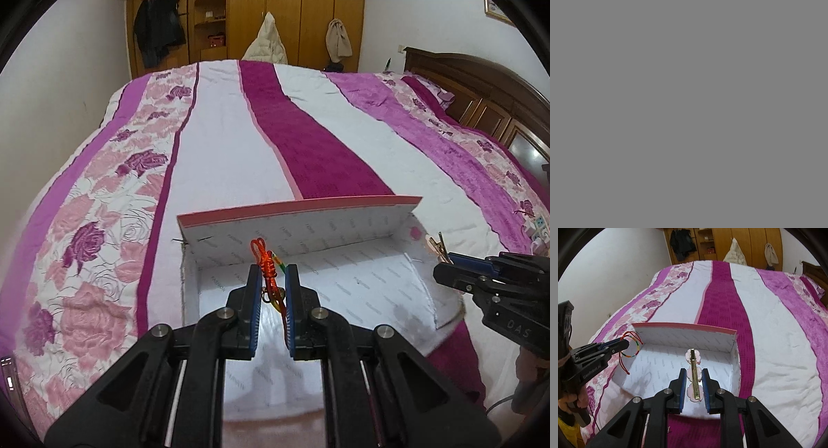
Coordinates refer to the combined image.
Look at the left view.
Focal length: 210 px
Tell me how far into the scene the bedspread at (x=224, y=145) sits, measured from the camera. Measure in millimeters. Roughly is fine.
419
Determine the distance from the bedspread at (x=224, y=145) to the white-lined box at (x=345, y=220). Measure in millimeters. Roughly is fine.
315
How far away does point (x=401, y=224) sit from the point where this was shot (millimeters)? Roughly is fine.
253
How far is point (x=416, y=104) from where the picture was taken (millimeters)? Roughly is fine.
916
How far away does the white-lined box at (x=345, y=220) sit from the point where this was shot (millimeters)? Roughly is fine.
222
What distance is point (x=268, y=375) from the camera at (millimeters)? Roughly is fine.
154
Need depth of point (x=337, y=317) from the camera. Measure in millimeters. Roughly is fine.
75
